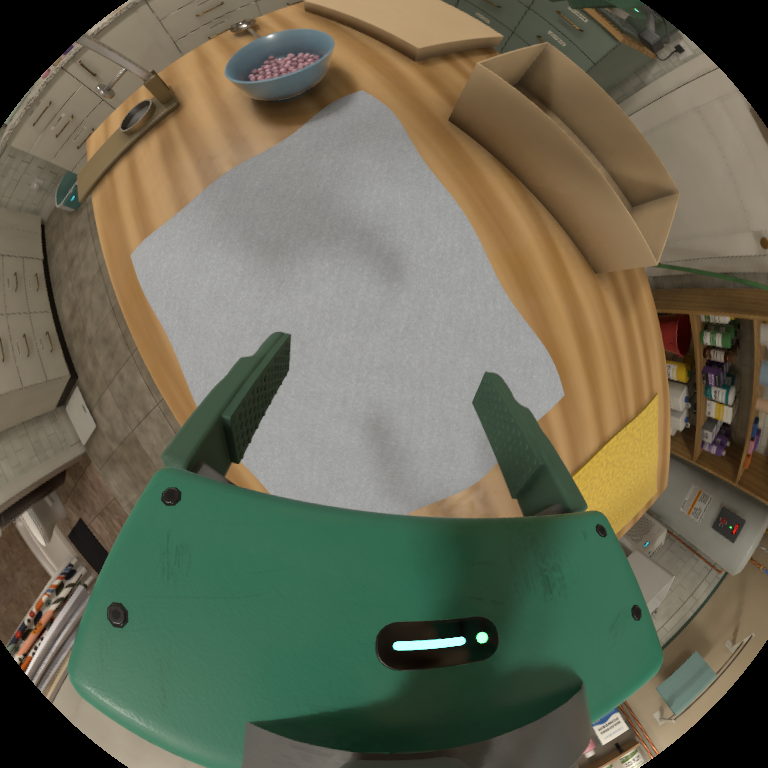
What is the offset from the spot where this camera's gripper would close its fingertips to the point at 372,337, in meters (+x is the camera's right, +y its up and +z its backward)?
(-0.013, 0.036, -0.110)

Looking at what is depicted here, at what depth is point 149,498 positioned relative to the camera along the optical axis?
3.4cm

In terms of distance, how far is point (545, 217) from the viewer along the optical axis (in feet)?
0.80

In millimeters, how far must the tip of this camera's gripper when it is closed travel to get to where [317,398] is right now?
136

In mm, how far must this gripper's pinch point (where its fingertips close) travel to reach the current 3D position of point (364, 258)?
146

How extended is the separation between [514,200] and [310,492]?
39.6cm

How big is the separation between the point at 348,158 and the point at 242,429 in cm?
27.8

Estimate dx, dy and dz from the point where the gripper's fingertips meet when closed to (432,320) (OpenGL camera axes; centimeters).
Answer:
(4.4, 5.3, -11.1)

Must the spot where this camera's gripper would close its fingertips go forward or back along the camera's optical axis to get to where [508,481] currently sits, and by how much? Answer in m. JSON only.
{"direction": "back", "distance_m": 0.042}

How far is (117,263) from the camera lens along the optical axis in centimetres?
20.8

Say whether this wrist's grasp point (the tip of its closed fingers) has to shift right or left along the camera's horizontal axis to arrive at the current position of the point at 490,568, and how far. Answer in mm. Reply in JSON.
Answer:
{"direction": "right", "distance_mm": 17}

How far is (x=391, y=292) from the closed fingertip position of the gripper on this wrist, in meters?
0.13

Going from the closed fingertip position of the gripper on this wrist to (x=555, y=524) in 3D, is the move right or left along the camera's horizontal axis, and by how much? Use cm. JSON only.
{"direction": "right", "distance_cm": 3.7}

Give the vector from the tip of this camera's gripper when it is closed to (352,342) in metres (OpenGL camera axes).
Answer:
(-0.031, 0.031, -0.109)

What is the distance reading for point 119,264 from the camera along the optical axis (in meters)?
0.21

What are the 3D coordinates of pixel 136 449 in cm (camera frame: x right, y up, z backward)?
(-140.0, -37.0, -110.0)

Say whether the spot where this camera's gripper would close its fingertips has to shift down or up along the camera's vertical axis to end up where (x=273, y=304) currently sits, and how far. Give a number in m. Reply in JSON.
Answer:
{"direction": "up", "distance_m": 0.068}

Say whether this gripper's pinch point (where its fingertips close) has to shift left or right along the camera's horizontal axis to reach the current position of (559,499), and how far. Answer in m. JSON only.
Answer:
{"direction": "right", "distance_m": 0.057}

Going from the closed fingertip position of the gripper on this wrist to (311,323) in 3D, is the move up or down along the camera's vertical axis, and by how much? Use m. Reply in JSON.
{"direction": "up", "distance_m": 0.049}

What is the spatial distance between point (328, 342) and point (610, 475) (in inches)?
18.01
